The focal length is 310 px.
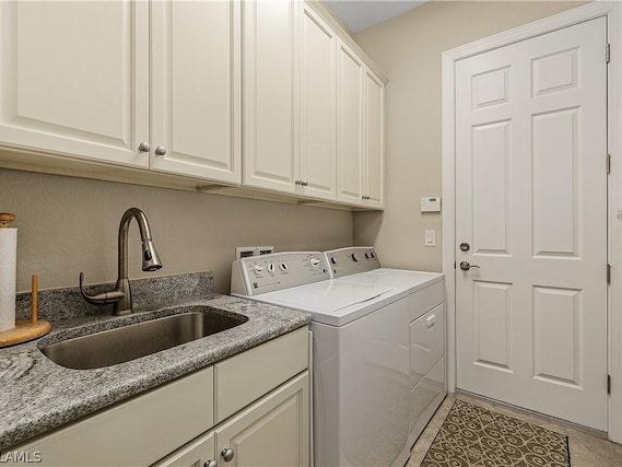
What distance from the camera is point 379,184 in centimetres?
249

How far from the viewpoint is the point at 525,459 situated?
1596 millimetres

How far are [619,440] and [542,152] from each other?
1.70 meters

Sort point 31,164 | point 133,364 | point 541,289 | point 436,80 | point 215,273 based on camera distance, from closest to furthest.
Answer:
1. point 133,364
2. point 31,164
3. point 215,273
4. point 541,289
5. point 436,80

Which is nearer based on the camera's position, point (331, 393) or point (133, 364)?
point (133, 364)

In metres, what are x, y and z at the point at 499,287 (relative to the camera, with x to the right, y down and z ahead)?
(1.28, 0.37, 2.12)

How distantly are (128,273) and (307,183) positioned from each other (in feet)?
3.13

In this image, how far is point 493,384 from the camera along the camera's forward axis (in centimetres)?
213

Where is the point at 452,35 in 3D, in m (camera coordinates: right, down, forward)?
(1.04, -1.46, 2.29)

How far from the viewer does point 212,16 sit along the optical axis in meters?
1.21

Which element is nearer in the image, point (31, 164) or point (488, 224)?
point (31, 164)

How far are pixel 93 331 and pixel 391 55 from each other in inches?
107

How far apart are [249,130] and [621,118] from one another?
204 centimetres

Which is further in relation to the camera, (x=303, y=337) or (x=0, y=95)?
(x=303, y=337)

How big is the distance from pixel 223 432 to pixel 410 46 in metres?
2.79

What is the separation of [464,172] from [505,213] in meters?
0.40

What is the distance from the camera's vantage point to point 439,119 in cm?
233

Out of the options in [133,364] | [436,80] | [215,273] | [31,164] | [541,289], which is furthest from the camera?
[436,80]

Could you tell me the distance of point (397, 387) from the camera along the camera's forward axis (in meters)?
1.48

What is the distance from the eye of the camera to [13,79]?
77cm

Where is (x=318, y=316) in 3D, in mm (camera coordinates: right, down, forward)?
(30, 316, 1186)

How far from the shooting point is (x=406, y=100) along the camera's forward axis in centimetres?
248

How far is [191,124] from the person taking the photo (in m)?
1.15
